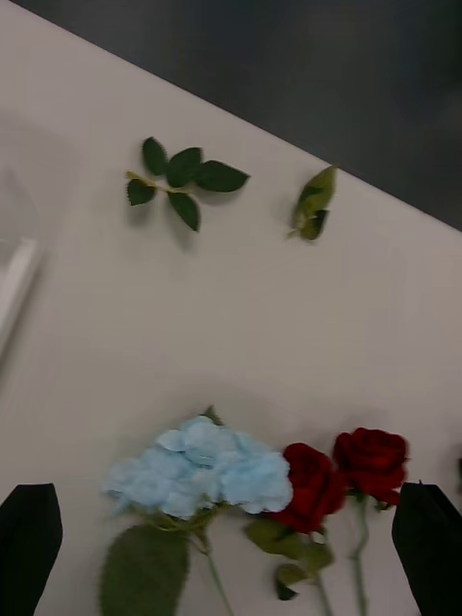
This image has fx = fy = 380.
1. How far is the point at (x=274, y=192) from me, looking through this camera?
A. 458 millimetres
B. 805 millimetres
A
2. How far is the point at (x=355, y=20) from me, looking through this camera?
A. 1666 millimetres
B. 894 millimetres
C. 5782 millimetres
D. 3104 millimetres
A
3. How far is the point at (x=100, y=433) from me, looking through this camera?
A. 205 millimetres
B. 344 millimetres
B
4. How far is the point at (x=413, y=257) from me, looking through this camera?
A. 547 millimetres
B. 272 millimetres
A
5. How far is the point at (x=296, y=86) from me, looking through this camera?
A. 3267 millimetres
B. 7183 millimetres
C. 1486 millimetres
C
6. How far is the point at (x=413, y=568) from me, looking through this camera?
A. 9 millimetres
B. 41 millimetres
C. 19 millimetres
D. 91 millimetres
D
